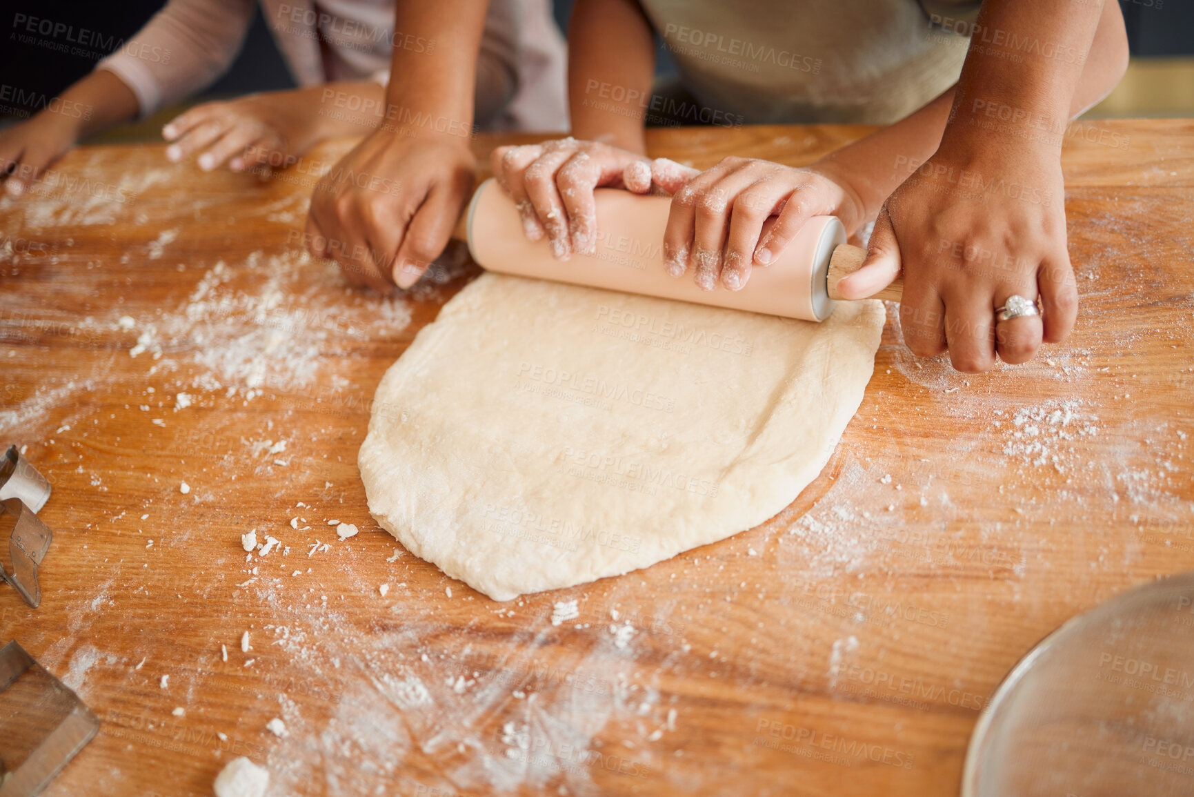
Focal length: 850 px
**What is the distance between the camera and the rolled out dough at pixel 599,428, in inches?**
It's roughly 18 inches from the lens.

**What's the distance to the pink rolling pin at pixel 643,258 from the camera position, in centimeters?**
50 centimeters or so.

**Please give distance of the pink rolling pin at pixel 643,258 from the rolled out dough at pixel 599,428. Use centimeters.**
roughly 11 centimeters

